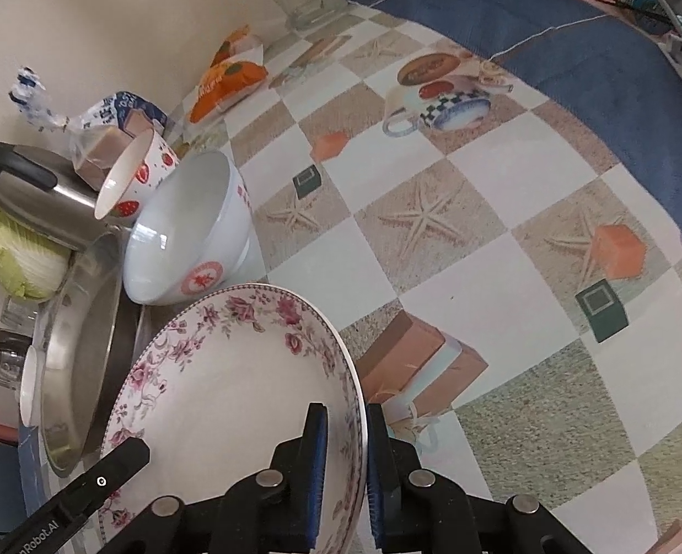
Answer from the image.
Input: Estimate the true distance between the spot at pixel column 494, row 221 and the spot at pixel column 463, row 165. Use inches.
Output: 1.7 inches.
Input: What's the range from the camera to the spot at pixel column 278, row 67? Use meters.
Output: 0.342 meters.
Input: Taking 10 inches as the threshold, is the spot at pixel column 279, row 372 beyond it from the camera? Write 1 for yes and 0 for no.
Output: 0
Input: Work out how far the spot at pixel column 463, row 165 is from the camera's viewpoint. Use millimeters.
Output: 180 millimeters.
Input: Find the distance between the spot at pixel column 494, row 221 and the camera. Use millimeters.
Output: 159 millimeters.
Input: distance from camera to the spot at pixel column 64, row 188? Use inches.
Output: 14.7 inches.
